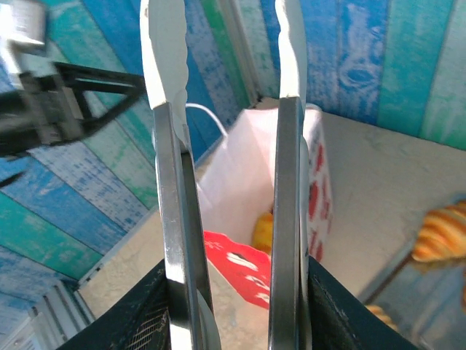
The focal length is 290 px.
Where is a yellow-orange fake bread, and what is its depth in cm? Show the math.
Location: (440, 240)
Opposite edges: (438, 209), (438, 260)
Size in the image = 260 − 209 = 51 px
True size ≈ 8.1 cm
Distance from the camera = focal length × true size / size in the image = 290 × 8.1 / 51 = 46.1 cm
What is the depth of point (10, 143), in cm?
25.2
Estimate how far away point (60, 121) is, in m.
0.244
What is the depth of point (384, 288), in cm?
45.6
